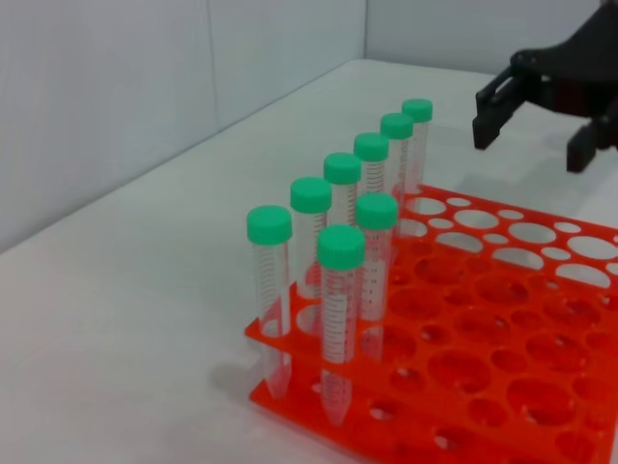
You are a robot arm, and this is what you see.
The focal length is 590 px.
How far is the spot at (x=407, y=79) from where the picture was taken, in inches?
About 32.7 in
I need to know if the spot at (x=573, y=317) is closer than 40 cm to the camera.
Yes
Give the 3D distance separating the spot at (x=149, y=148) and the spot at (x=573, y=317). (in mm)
About 415 mm
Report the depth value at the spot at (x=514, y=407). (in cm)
About 26.3 cm
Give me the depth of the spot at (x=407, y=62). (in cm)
About 92.0 cm
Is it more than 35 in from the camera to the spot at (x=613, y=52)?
No
